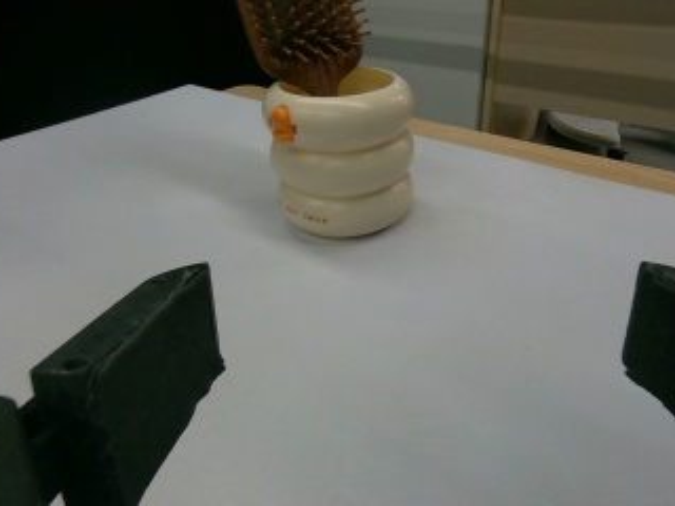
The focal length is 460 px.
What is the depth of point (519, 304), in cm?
26.8
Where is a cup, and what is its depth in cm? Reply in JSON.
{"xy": [340, 152], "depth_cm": 28.8}
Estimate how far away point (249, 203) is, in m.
0.38
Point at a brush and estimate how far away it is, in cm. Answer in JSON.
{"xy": [306, 39], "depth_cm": 29.6}
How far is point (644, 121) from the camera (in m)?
1.30
